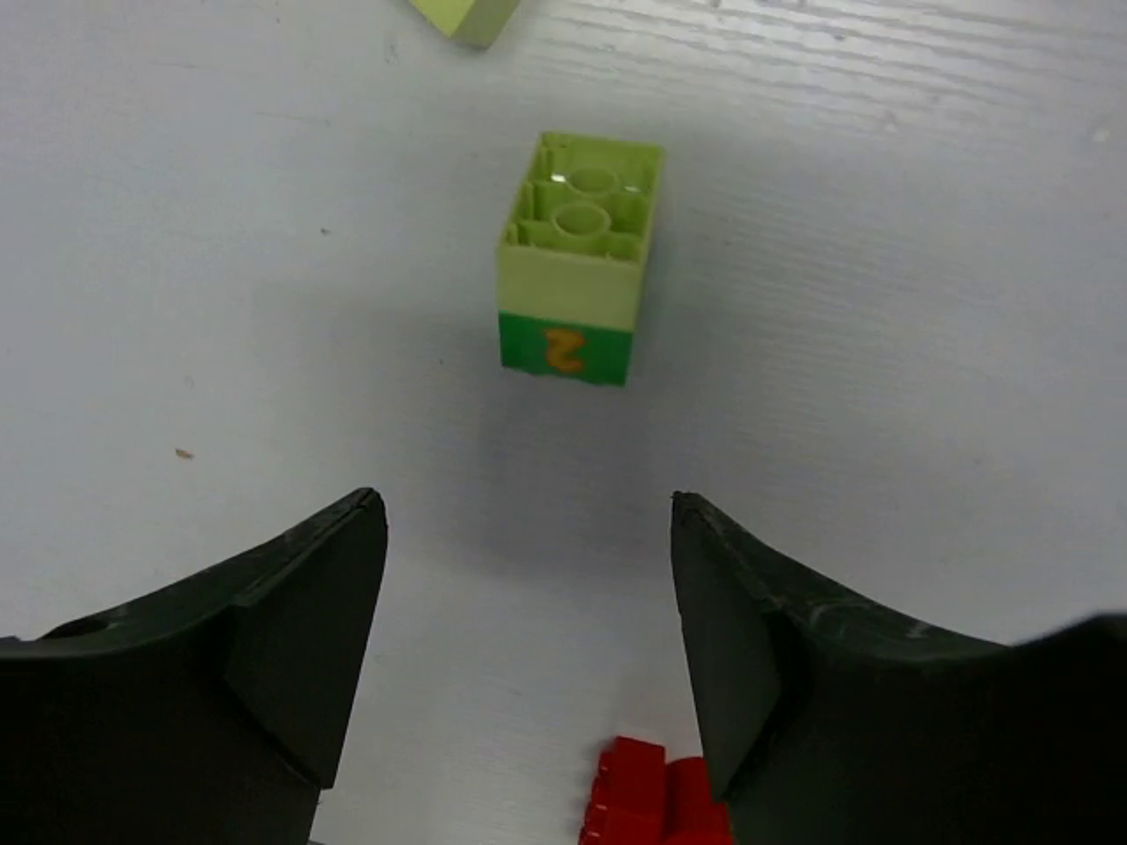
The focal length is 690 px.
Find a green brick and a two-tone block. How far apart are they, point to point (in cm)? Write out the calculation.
Green brick: at (541, 347), depth ≈ 16.6 cm
Two-tone block: at (573, 250), depth ≈ 14.8 cm
Difference in the image plane ≈ 2.0 cm
Depth difference = 16.6 - 14.8 = 1.8 cm
Distance = √(difference in the image plane² + depth difference²) = √(2.0² + 1.8²) = 2.7 cm
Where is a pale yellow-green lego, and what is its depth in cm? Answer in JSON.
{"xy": [479, 30], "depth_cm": 15.3}
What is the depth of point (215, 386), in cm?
22.7
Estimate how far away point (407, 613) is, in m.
0.26
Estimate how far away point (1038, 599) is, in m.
0.21
